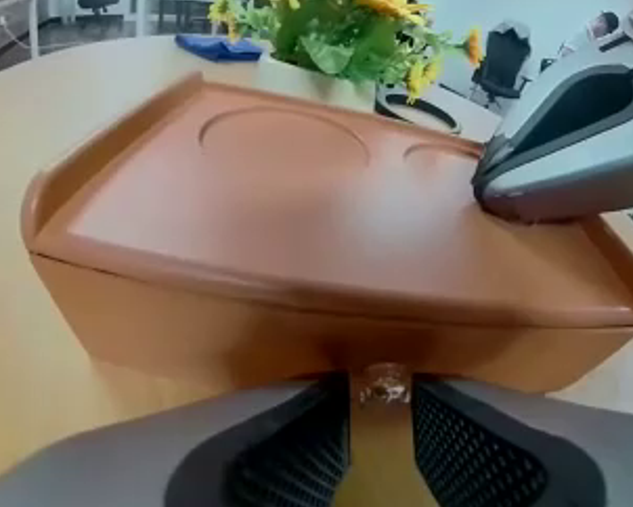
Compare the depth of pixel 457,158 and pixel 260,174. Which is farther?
Pixel 457,158.
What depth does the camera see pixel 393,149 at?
14.7 cm.
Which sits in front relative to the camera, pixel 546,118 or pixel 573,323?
Pixel 573,323.
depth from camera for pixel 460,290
9.1 cm.
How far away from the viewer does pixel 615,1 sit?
157.2 cm.
